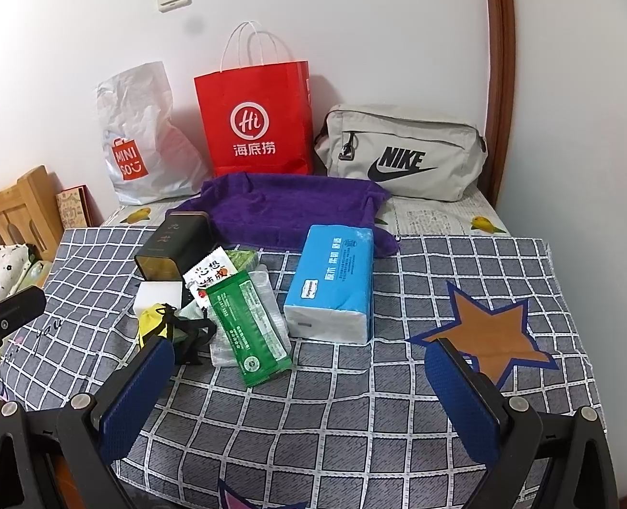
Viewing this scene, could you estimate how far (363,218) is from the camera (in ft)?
1.562

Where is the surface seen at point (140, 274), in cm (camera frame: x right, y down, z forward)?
(-28.4, 3.3, 42.6)

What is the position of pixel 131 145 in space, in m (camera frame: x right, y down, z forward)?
(-0.385, -0.233, 0.514)

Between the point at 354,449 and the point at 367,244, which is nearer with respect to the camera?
the point at 354,449

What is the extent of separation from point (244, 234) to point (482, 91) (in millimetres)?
697

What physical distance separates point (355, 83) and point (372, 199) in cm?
33.1

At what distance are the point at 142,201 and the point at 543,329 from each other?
827 mm

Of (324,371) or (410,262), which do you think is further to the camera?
(410,262)

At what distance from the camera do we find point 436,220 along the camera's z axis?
0.518 m

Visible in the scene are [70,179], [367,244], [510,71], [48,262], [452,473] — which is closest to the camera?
[452,473]

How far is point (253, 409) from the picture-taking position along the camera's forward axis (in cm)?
26.4

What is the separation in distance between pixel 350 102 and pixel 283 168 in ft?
0.797

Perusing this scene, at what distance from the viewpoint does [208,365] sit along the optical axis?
0.996 feet

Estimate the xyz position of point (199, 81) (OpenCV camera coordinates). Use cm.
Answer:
(-24.0, -37.0, 52.0)

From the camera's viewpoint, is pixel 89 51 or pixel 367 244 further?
pixel 89 51

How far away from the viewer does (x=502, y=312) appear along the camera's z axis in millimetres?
337

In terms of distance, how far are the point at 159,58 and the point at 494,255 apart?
0.869m

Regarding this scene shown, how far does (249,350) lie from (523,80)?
2.609 feet

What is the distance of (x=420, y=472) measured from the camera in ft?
0.659

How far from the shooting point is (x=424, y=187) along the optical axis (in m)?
0.566

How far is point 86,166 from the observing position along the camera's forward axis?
74.4cm

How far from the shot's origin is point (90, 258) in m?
0.474

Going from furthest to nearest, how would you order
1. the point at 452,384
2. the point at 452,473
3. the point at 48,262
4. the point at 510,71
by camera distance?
the point at 48,262
the point at 510,71
the point at 452,473
the point at 452,384
